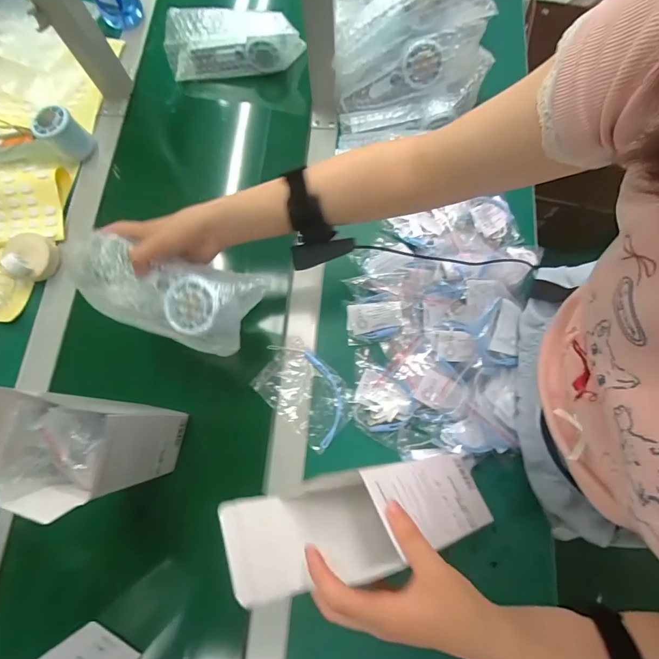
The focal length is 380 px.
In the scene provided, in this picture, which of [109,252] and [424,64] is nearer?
[109,252]

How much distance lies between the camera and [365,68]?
52.1cm

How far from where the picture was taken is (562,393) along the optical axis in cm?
32.7

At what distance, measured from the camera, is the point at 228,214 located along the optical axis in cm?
37.8

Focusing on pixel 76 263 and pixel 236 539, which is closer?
pixel 236 539

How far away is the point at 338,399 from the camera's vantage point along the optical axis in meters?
0.493

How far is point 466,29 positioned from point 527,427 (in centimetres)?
49.0

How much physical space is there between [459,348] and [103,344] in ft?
1.544

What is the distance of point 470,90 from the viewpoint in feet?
1.721

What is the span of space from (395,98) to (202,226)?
1.134ft

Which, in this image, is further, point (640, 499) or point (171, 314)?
point (171, 314)

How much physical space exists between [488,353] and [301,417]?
24.9 centimetres

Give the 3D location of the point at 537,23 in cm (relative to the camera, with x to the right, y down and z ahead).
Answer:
(61.5, -90.0, 110.8)

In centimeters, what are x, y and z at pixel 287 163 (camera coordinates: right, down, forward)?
(-8.8, -35.3, 81.1)

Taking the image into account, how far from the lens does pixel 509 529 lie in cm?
45.6

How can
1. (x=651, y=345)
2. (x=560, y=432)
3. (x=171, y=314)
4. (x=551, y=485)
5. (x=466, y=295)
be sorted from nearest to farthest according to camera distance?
(x=651, y=345) → (x=560, y=432) → (x=171, y=314) → (x=551, y=485) → (x=466, y=295)

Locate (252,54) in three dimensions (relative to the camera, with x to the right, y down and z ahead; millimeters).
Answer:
(-118, -426, 589)

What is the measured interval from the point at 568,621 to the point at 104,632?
0.472 metres

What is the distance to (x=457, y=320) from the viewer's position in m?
0.484

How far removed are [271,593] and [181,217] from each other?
329 millimetres

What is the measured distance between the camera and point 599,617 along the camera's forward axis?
0.277 metres

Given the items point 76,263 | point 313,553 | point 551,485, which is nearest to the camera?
point 313,553

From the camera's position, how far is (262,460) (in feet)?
1.701
